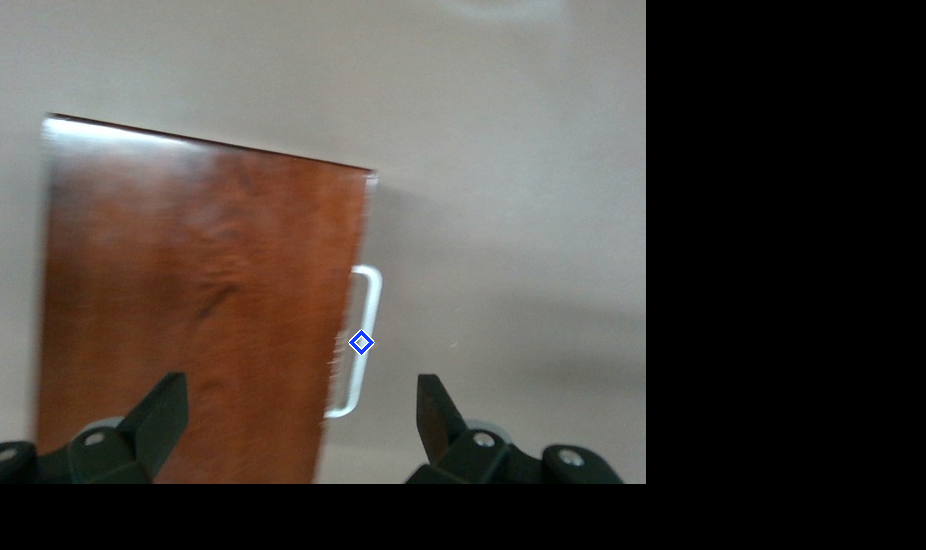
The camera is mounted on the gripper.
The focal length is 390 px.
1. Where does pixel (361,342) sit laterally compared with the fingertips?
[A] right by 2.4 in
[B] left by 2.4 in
[A] right by 2.4 in
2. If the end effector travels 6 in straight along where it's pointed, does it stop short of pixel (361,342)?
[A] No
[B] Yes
[B] Yes
